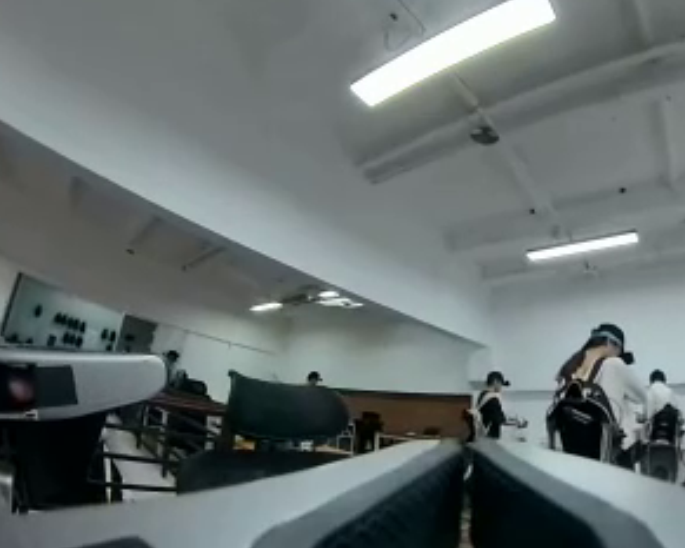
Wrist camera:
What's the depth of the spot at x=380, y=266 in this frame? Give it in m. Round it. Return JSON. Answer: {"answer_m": 3.84}
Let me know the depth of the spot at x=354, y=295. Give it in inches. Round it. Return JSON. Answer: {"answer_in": 142}
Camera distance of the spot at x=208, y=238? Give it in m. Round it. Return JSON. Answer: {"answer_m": 2.91}
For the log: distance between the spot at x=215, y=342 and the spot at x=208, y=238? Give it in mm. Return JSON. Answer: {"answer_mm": 4524}
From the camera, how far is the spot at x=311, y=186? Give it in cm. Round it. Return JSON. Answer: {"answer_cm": 337}
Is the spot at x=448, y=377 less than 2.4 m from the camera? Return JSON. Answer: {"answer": false}
